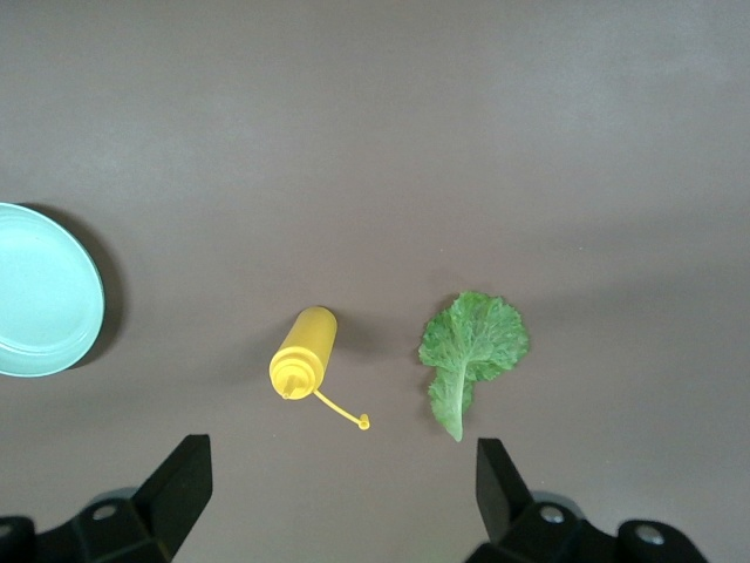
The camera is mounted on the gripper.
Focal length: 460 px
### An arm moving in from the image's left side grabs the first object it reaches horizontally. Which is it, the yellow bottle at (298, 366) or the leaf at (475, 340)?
The yellow bottle.

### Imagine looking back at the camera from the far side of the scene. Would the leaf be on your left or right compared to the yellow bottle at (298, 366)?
Left.

